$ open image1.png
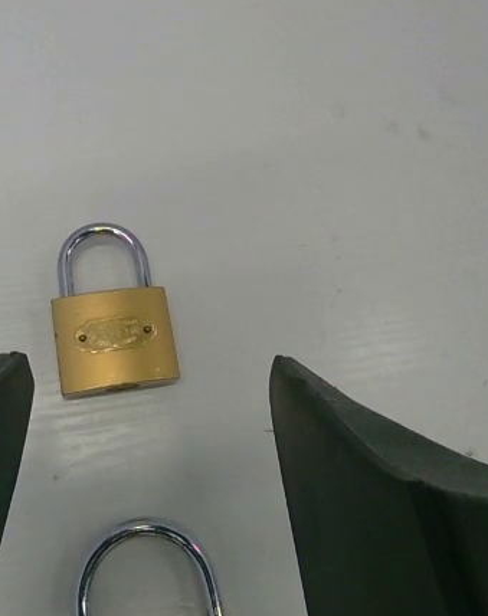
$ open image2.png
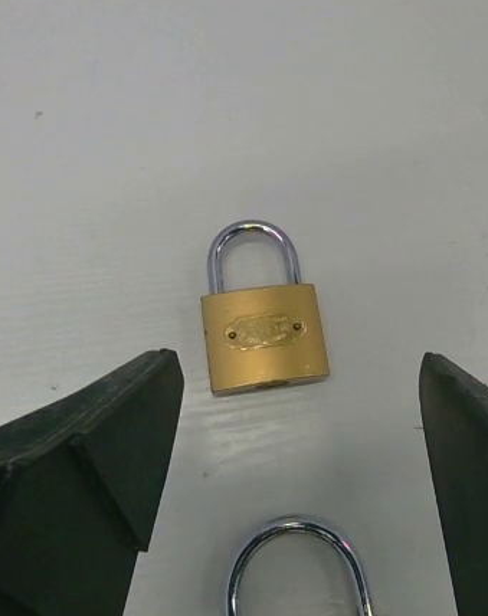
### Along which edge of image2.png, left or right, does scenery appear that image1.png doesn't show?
left

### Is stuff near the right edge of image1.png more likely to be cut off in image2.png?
yes

